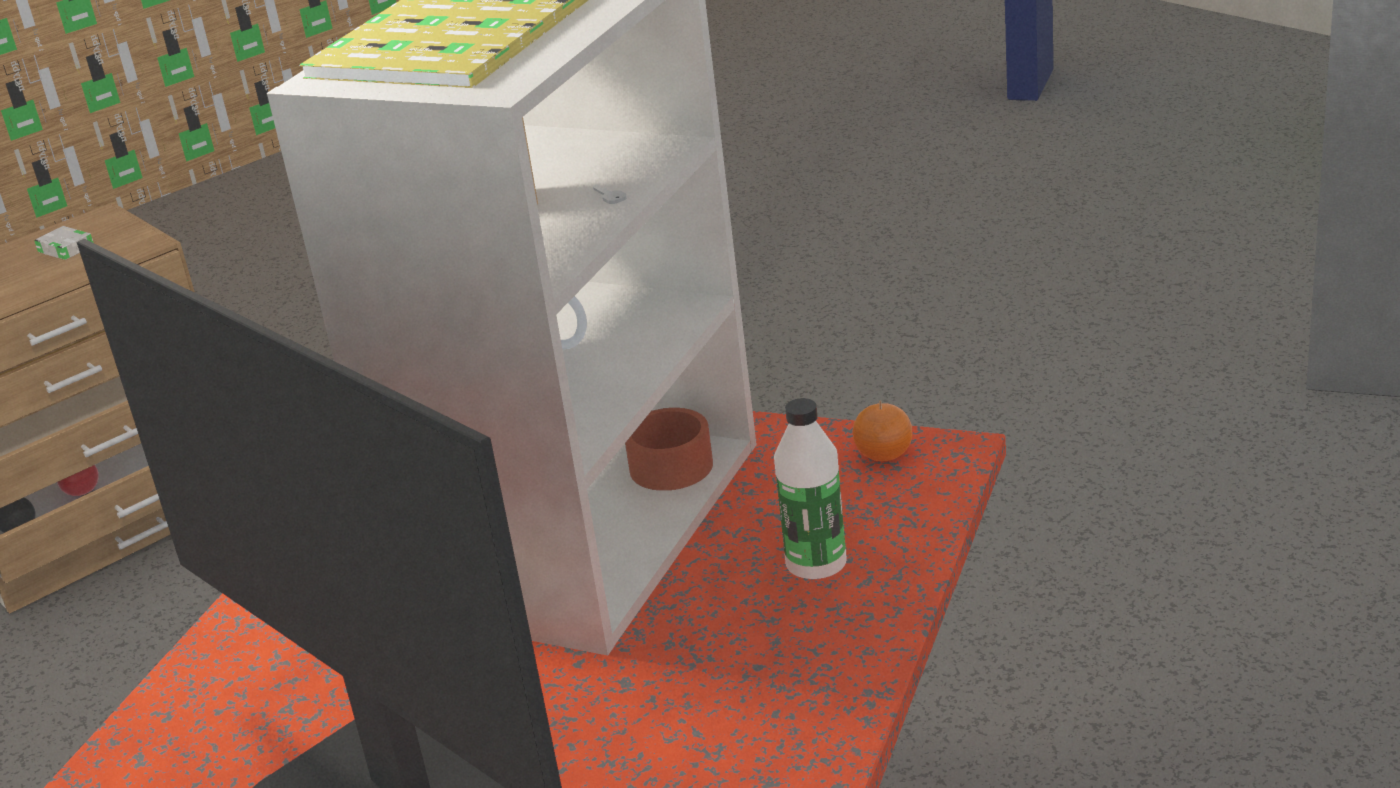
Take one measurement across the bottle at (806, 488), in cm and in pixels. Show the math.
Real span ≈ 5.9 cm
Edges: (778, 491), (839, 485)
Apparent span = √((839 − 778)² + (491 − 485)²) = 61 px
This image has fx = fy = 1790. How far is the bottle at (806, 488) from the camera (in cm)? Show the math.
Distance = focal length × real span ÷ apparent span = 1790 × 5.9 ÷ 61 = 173.1 cm
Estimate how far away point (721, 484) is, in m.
1.916
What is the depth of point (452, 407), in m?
1.618
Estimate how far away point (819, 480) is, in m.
1.713
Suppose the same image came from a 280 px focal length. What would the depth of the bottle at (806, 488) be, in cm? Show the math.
Distance = focal length × real span ÷ apparent span = 280 × 5.9 ÷ 61 = 27.1 cm
